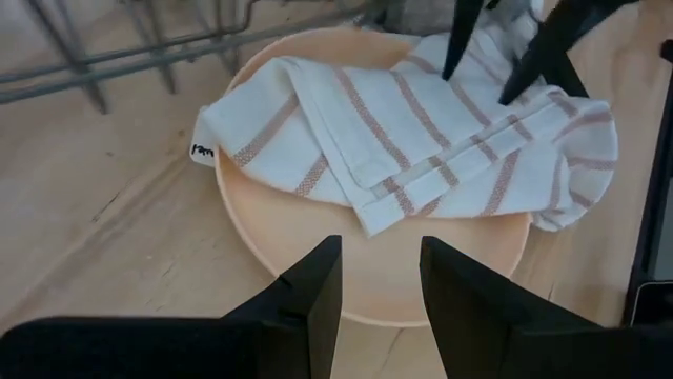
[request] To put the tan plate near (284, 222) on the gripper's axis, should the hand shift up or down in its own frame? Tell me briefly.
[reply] It's down.
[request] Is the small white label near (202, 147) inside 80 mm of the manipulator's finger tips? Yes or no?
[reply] no
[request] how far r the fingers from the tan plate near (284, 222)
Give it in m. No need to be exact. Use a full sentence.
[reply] The distance from the fingertips to the tan plate near (284, 222) is 0.10 m.
